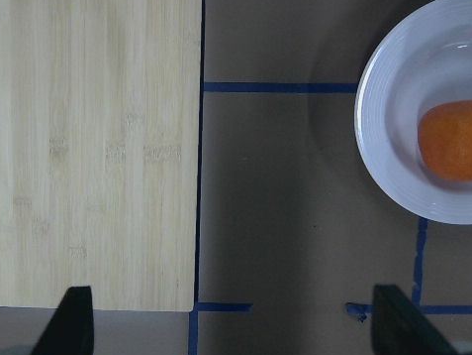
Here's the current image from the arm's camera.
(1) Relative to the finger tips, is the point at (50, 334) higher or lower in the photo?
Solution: lower
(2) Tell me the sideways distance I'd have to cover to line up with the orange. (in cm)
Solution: right by 22.8
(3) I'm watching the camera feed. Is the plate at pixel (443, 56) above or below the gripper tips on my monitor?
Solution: above
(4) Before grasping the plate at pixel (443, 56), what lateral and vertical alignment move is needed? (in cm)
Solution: right by 23.3 and up by 9.9
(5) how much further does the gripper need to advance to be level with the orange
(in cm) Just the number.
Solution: 26.0
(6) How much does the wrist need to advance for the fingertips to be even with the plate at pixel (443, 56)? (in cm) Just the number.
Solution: 30.7
